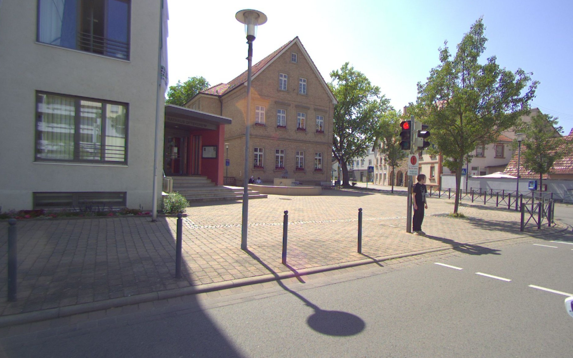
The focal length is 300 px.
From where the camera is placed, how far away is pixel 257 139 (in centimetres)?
3062

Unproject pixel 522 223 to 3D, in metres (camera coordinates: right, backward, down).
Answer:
(8.69, -11.20, 1.60)

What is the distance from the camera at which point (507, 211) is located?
1666cm

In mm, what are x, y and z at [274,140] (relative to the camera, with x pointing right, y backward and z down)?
(-1282, -31585, -3810)

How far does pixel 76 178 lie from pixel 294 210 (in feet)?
24.1

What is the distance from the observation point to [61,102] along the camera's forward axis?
9.29 meters

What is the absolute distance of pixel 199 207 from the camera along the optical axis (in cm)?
1157

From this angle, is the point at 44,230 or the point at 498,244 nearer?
the point at 44,230

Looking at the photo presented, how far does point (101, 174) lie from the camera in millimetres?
9489

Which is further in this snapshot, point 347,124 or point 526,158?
point 347,124

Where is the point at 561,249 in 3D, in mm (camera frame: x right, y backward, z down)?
(6192, -6842, 1536)

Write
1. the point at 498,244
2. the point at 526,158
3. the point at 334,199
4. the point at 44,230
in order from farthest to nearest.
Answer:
1. the point at 526,158
2. the point at 334,199
3. the point at 498,244
4. the point at 44,230

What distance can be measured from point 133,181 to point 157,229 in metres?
3.48

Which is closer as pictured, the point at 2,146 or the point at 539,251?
the point at 539,251

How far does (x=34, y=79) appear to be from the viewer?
8.53 metres

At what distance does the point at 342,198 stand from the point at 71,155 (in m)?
13.9

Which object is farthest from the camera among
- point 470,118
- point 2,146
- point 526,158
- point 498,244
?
point 526,158

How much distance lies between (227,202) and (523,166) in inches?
1184

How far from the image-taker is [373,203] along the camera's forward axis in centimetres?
1723

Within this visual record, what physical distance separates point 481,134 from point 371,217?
5923 mm

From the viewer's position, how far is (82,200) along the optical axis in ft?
30.0

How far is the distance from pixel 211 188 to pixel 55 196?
647 cm

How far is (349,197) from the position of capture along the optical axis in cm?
1993
